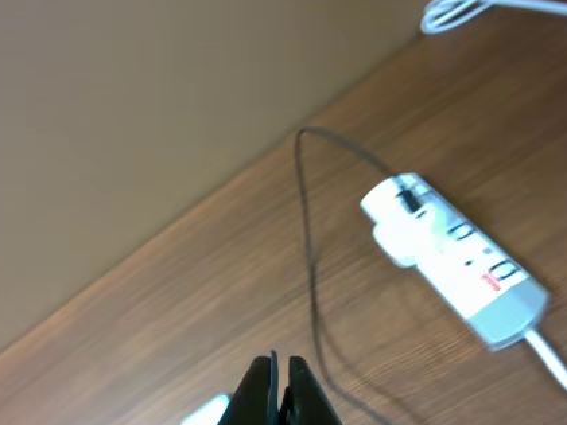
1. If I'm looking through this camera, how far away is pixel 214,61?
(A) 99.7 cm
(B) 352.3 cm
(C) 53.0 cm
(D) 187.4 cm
C
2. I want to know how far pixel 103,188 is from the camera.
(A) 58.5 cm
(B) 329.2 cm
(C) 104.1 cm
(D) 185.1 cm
A
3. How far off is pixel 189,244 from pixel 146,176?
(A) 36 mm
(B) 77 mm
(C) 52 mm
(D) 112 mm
D
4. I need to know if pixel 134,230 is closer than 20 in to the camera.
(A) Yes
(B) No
B
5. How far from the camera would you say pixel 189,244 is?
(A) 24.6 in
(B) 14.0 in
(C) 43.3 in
A
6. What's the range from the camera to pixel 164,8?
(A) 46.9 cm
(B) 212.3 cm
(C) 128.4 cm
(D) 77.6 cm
A
